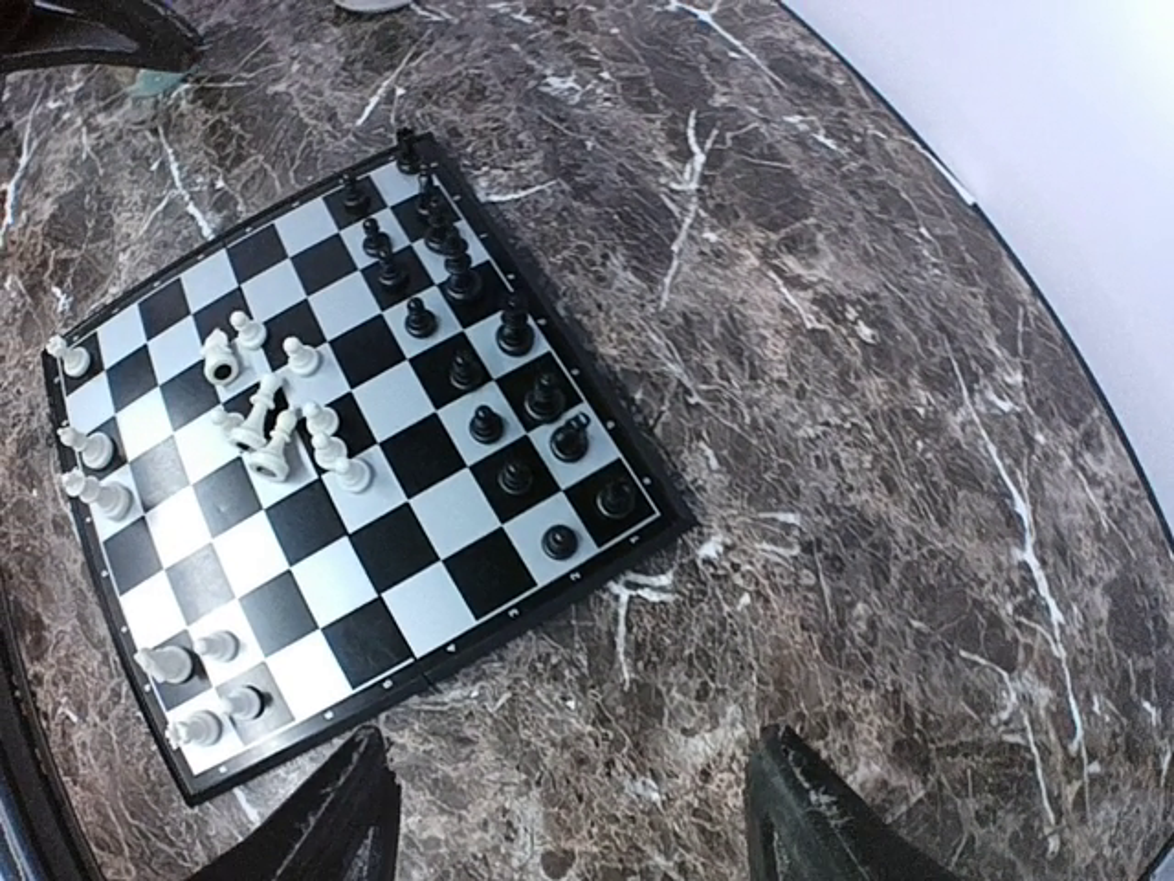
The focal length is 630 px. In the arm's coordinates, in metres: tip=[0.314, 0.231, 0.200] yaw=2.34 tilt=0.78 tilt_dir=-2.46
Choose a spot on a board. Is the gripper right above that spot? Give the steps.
Board: pixel (356, 597)
Spot straight below the gripper: (539, 691)
Gap right in the picture ≈ -0.083 m
Gap up in the picture ≈ 0.040 m
Picture right, in the arm's axes = (cos(yaw), sin(yaw)) = (cos(2.34), sin(2.34)) = (-0.696, 0.718)
Picture up, in the arm's axes = (-sin(yaw), cos(yaw)) = (-0.718, -0.696)
Move = gap right * picture right + gap up * picture up = -0.083 * (-0.696, 0.718) + 0.040 * (-0.718, -0.696) = (0.029, -0.087) m
Goal = tip + move = (0.314, 0.231) + (0.029, -0.087) = (0.343, 0.144) m
Distance to move = sqrt(0.029^2 + (-0.087)^2) = 0.092 m
Lined up (within 0.02 m)? 0.092 >= 0.02, so no
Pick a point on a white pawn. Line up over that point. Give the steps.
White pawn: pixel (303, 358)
Spot straight below the gripper: (539, 691)
Gap right in the picture ≈ -0.118 m
Gap up in the picture ≈ 0.152 m
Picture right, in the arm's axes = (cos(yaw), sin(yaw)) = (cos(2.34), sin(2.34)) = (-0.696, 0.718)
Picture up, in the arm's axes = (-sin(yaw), cos(yaw)) = (-0.718, -0.696)
Move = gap right * picture right + gap up * picture up = -0.118 * (-0.696, 0.718) + 0.152 * (-0.718, -0.696) = (-0.027, -0.191) m
Goal = tip + move = (0.314, 0.231) + (-0.027, -0.191) = (0.287, 0.040) m
Distance to move = sqrt((-0.027)^2 + (-0.191)^2) = 0.193 m
Lined up already (within 0.02 m)? 0.193 >= 0.02, so no
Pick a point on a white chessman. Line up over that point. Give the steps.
White chessman: pixel (76, 358)
Spot straight below the gripper: (539, 691)
Gap right in the picture ≈ -0.272 m
Gap up in the picture ≈ 0.158 m
Picture right, in the arm's axes = (cos(yaw), sin(yaw)) = (cos(2.34), sin(2.34)) = (-0.696, 0.718)
Picture up, in the arm's axes = (-sin(yaw), cos(yaw)) = (-0.718, -0.696)
Move = gap right * picture right + gap up * picture up = -0.272 * (-0.696, 0.718) + 0.158 * (-0.718, -0.696) = (0.076, -0.305) m
Goal = tip + move = (0.314, 0.231) + (0.076, -0.305) = (0.390, -0.074) m
Distance to move = sqrt(0.076^2 + (-0.305)^2) = 0.314 m
Lined up already (within 0.02 m)? 0.314 >= 0.02, so no
